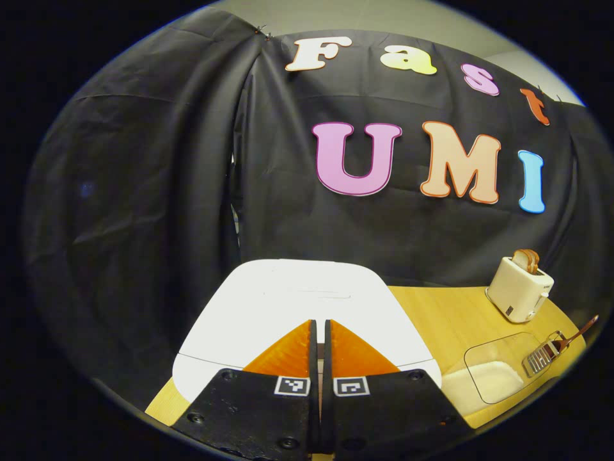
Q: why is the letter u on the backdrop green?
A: it isn't green, it's pinkish purple
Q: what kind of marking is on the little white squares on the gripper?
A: black blocky tag patterns
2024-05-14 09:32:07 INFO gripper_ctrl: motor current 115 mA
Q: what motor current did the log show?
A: the log showed a motor current of 115 mA.
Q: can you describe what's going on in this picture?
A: a gripper with two orange fingers points at a big white rounded object on a wooden surface, with a toaster, a clear-looking dish and a slotted utensil off to the right. behind it all hangs a dark cloth with colorful letters stuck on it.
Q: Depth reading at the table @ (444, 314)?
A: 38.3 centimetres.
